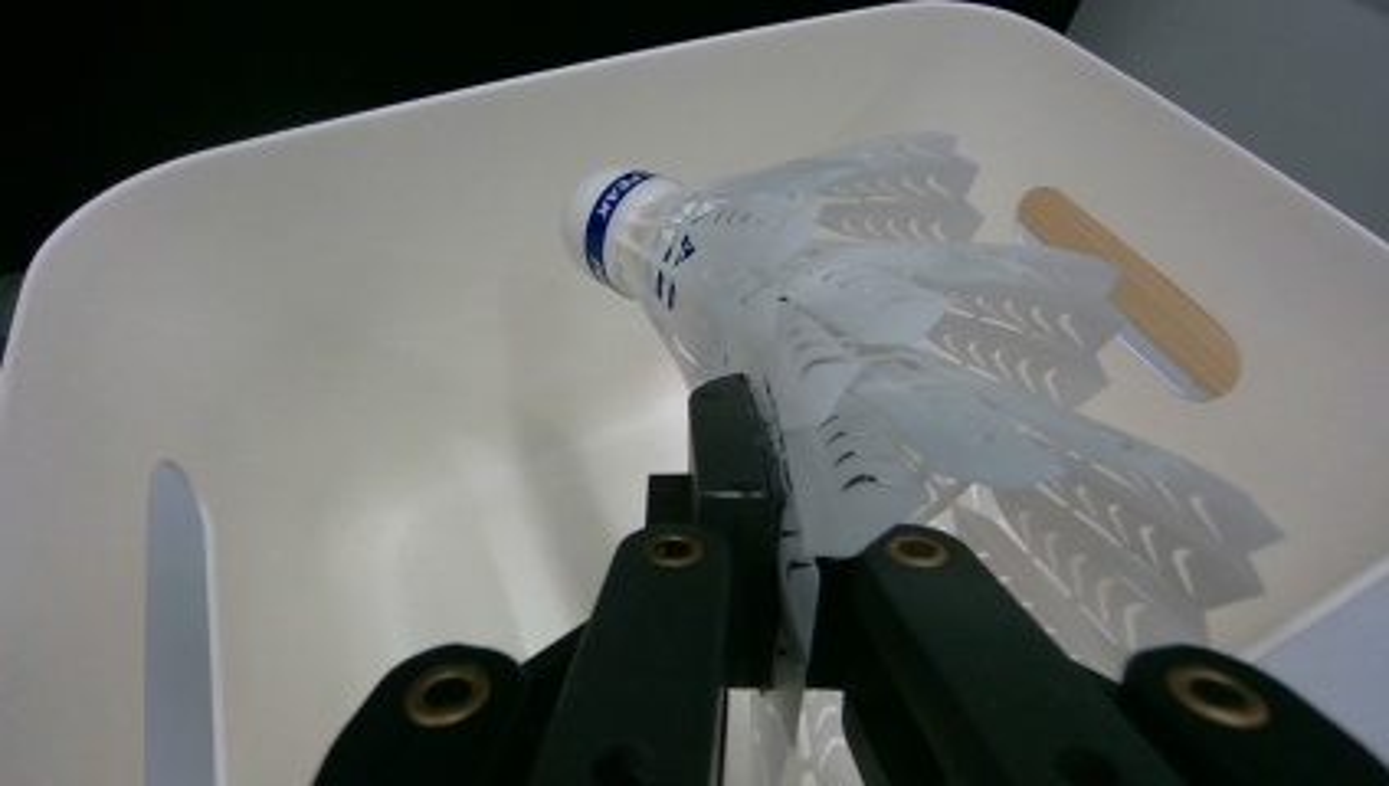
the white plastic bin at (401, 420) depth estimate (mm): 242
